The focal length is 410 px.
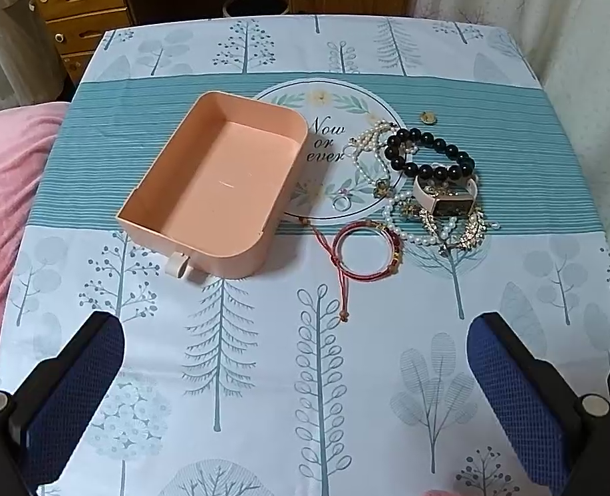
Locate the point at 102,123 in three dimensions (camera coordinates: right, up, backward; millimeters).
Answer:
(-252, 150, -448)

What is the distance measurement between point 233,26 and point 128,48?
16.1cm

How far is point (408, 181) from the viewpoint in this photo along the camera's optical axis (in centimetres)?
41.4

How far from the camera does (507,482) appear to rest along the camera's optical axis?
28.4 cm

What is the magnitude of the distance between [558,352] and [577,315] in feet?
0.158

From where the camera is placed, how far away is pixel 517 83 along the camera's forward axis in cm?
48.7

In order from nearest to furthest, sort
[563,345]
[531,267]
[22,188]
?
[563,345] < [531,267] < [22,188]

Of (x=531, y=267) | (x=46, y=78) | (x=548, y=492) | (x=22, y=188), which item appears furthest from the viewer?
(x=46, y=78)

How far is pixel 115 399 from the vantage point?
314mm

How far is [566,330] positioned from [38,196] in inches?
23.14

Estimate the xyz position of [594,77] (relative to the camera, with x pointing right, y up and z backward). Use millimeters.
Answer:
(358, 194, -375)

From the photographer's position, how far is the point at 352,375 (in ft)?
1.084

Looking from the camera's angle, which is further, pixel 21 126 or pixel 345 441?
pixel 21 126

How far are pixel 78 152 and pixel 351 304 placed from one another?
14.13 inches

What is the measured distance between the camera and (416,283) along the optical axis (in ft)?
1.196

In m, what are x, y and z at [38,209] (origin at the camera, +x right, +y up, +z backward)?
(-0.303, 0.036, -0.395)

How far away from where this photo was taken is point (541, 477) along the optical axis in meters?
0.069

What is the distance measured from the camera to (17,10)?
926 millimetres

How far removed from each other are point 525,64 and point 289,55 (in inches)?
14.05

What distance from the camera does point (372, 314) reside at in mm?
353

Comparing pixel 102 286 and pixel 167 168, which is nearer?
pixel 102 286

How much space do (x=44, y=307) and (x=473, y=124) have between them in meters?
0.520

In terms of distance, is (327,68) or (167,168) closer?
(167,168)
